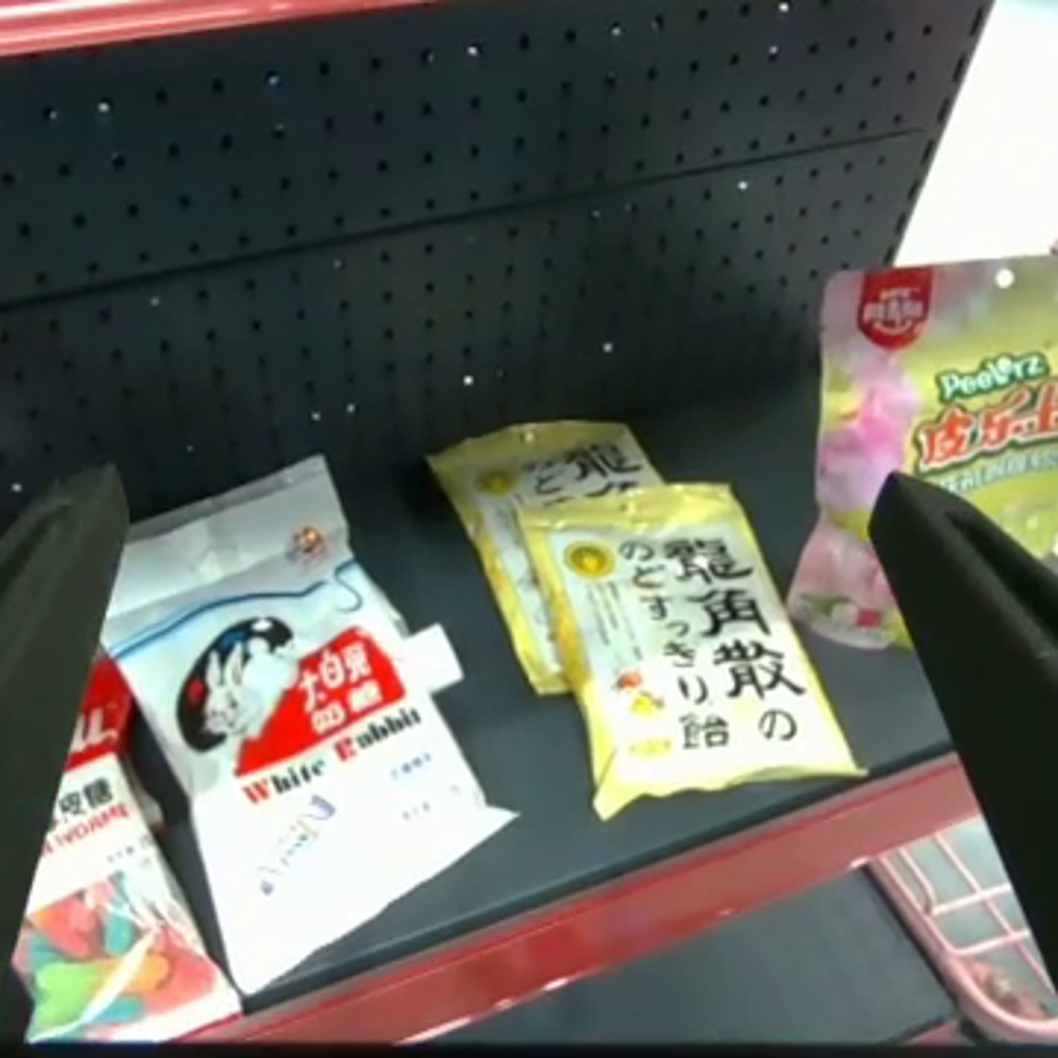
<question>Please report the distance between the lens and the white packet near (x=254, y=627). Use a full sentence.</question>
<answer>In camera coordinates, the white packet near (x=254, y=627) has a depth of 46.8 cm.</answer>
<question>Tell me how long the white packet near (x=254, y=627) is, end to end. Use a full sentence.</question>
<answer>The true length of the white packet near (x=254, y=627), not its pixel size, is 22.1 cm.</answer>
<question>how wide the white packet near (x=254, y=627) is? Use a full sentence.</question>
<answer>The span of the white packet near (x=254, y=627) from edge to edge is 12.1 cm.</answer>
